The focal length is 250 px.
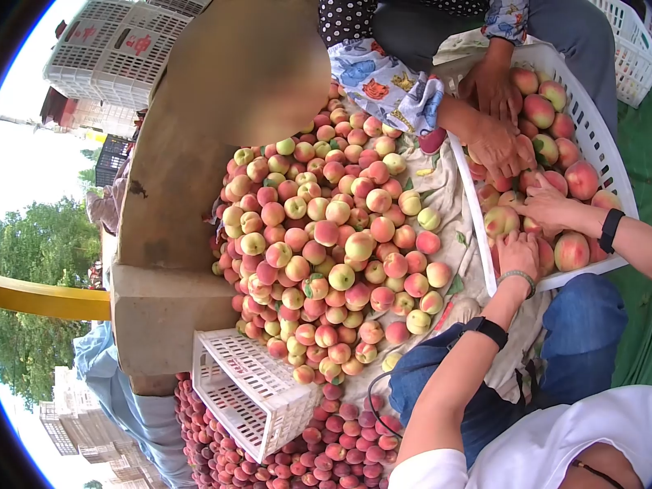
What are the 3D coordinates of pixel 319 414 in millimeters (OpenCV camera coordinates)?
(-41, 657, 811)

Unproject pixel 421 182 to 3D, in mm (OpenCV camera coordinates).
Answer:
(296, -196, 730)

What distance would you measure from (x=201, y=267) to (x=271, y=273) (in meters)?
0.70

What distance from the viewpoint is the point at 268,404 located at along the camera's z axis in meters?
0.67

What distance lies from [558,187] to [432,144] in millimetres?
462

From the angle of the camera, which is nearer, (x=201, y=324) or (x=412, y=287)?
(x=412, y=287)

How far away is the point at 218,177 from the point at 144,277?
1.887 feet

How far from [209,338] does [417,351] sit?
2.961 ft

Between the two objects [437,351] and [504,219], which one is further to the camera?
[504,219]

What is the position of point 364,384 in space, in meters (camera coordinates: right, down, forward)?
(0.128, 0.509, 0.804)

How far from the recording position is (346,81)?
0.33 m

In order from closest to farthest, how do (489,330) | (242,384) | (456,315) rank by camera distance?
(489,330) < (456,315) < (242,384)

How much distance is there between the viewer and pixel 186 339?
888 millimetres

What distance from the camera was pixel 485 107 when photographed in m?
0.36

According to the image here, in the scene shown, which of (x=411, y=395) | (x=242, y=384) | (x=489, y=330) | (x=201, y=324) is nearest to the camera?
(x=489, y=330)

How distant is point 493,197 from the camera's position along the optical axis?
46.4 centimetres

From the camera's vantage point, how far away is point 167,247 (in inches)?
41.32

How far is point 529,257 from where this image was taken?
0.935 ft

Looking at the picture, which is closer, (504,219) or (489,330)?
(489,330)

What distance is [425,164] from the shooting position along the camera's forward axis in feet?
2.38

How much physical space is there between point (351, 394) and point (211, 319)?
26.37 inches

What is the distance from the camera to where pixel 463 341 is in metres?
0.26

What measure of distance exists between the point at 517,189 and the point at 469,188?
15.3 centimetres
